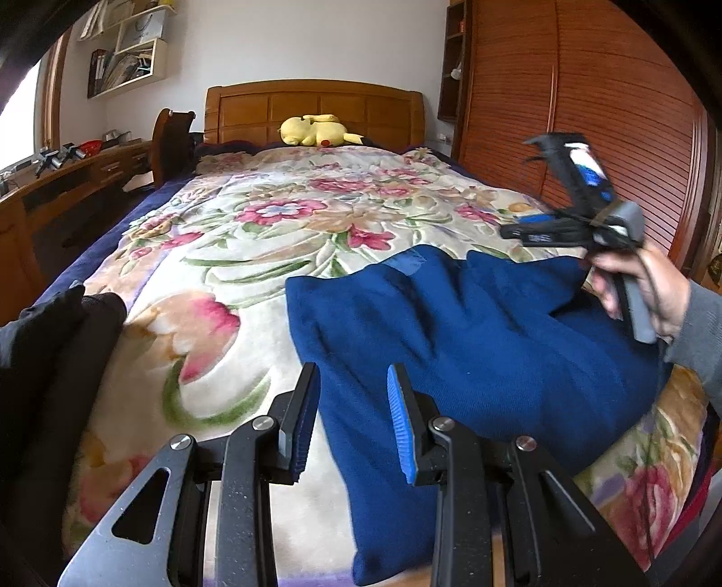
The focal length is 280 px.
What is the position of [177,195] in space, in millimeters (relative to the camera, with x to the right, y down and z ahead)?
(-547, -333, 695)

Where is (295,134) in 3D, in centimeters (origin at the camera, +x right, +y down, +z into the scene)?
(-31.1, -90.8, 128.9)

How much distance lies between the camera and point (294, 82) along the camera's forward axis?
127.4cm

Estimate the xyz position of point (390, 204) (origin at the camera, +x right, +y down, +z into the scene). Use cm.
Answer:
(9.4, -24.9, 67.3)

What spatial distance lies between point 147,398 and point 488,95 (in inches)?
67.94

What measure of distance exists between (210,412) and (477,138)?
1656 mm

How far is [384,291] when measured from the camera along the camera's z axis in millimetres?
290

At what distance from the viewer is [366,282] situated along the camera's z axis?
0.996ft

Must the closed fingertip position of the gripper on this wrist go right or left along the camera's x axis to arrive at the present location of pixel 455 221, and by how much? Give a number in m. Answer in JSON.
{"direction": "right", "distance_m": 0.235}

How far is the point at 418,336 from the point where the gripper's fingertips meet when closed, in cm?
12.0

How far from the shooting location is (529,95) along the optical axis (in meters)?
0.793

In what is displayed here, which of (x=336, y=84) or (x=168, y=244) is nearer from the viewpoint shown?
(x=168, y=244)

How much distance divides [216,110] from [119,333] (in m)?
1.625

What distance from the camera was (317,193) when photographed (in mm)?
727

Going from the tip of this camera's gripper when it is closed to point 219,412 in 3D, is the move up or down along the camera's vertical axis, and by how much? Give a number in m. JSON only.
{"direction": "down", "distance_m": 0.051}

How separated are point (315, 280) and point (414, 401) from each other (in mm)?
247

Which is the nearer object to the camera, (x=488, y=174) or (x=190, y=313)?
(x=190, y=313)

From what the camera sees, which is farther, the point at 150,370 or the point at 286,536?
the point at 150,370

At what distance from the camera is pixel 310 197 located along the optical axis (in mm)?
688

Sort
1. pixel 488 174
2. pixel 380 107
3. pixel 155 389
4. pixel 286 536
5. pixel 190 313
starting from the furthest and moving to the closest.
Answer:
pixel 380 107 → pixel 488 174 → pixel 190 313 → pixel 155 389 → pixel 286 536

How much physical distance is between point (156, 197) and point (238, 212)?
0.375 meters

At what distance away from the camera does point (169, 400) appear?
188 millimetres

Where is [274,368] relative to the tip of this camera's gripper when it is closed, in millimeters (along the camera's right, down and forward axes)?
(-68, 22, 100)

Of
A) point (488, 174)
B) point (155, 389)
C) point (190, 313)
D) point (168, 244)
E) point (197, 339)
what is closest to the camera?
point (155, 389)

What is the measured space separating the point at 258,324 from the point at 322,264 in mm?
153

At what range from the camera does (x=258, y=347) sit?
0.248 meters

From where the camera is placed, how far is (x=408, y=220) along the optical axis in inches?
22.63
